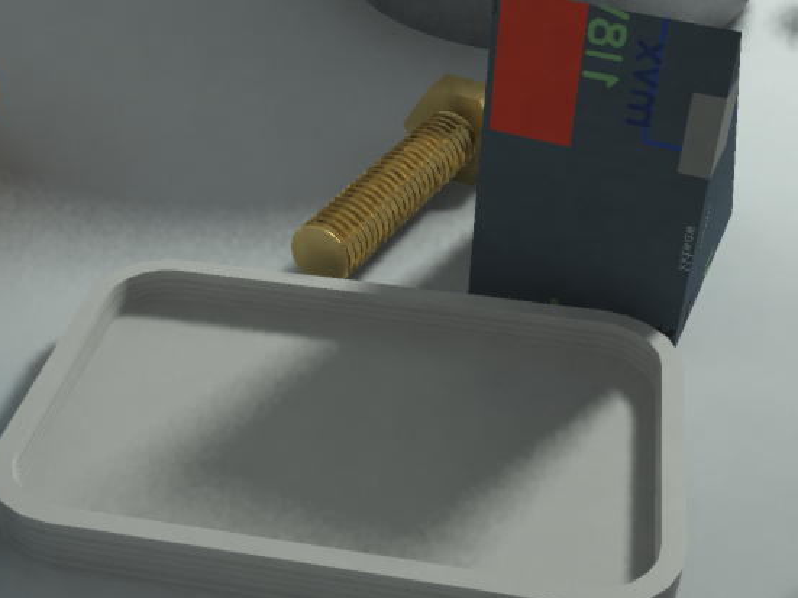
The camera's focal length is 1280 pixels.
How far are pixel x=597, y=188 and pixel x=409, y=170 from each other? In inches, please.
2.8 inches
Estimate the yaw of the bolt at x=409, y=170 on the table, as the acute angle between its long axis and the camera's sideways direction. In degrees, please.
61°
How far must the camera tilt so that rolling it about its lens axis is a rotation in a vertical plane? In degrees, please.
36°
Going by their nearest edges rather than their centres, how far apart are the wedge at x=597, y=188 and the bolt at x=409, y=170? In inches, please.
0.4 inches
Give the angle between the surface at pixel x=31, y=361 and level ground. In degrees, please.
0°
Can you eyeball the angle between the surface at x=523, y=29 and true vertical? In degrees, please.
0°
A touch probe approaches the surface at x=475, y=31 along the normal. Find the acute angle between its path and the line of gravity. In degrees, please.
64°
